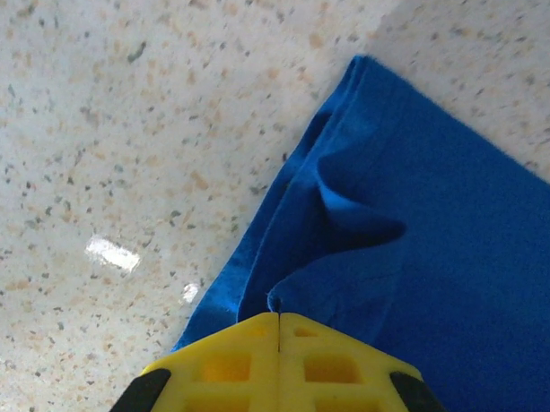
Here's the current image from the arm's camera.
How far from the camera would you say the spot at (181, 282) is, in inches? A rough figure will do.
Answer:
5
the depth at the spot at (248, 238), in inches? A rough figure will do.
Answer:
5
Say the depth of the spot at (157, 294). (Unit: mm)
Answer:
132
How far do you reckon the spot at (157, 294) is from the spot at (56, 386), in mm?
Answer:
58
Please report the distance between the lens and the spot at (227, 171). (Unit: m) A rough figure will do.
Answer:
0.12
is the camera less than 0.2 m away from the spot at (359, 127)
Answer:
yes
